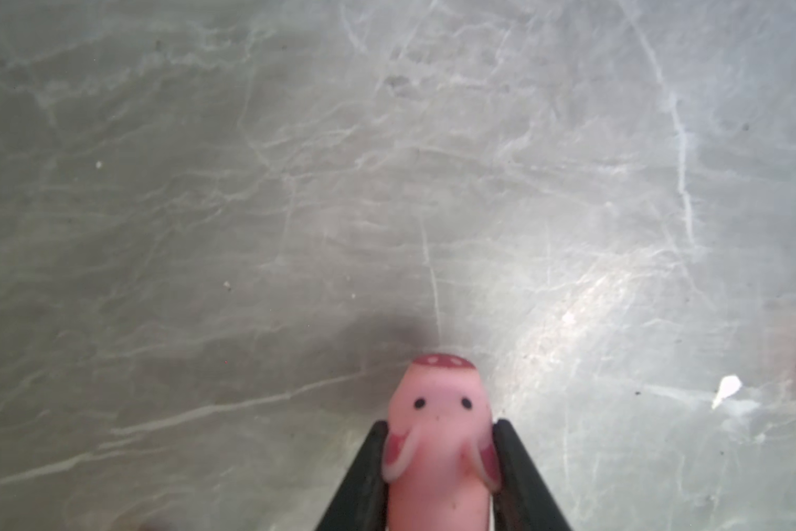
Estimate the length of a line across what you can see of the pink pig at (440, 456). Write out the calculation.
Real size ≈ 2.6 cm
Edges: (383, 456), (496, 456)
Size in pixels = 496 − 383 = 113 px
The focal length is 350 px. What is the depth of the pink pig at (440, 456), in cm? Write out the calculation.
Distance from the camera = focal length × real size ÷ size in pixels = 350 × 2.6 ÷ 113 = 8.1 cm
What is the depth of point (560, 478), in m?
0.128
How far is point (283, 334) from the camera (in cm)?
11.8
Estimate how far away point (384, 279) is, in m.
0.120
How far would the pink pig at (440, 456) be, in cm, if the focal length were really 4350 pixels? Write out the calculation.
Distance from the camera = focal length × real size ÷ size in pixels = 4350 × 2.6 ÷ 113 = 100.1 cm
